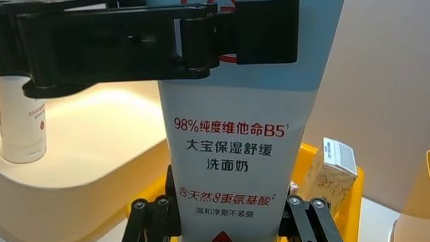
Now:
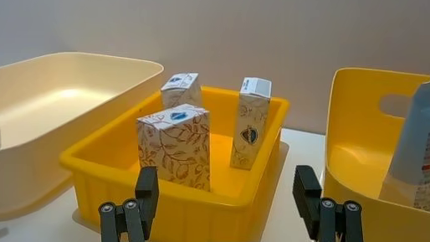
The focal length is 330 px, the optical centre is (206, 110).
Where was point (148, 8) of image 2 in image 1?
hidden
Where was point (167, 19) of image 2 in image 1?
hidden
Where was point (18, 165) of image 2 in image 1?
[77, 202]
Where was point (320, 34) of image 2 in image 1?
[411, 103]
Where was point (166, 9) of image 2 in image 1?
hidden
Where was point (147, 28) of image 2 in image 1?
hidden
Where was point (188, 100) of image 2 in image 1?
hidden
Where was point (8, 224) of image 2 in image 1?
out of view
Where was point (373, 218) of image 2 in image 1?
out of view
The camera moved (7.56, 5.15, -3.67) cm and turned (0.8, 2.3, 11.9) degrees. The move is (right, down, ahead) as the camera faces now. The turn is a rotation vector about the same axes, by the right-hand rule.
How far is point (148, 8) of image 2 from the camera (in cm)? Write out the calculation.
Same point in image 1: hidden, so can't triangulate
Estimated depth ≈ 54.6 cm
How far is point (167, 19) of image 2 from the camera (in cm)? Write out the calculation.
Same point in image 1: hidden, so can't triangulate
Estimated depth ≈ 54.0 cm
